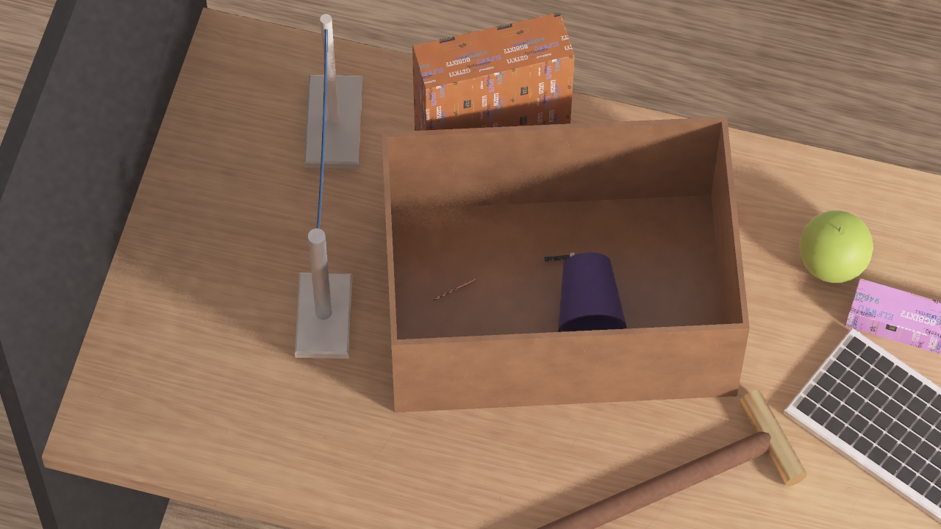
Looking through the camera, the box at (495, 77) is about 3.33 m away.
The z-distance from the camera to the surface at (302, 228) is 3.49 m.
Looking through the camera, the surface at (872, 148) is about 4.37 m away.
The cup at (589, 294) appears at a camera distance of 3.37 m.
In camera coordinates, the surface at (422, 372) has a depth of 3.30 m.
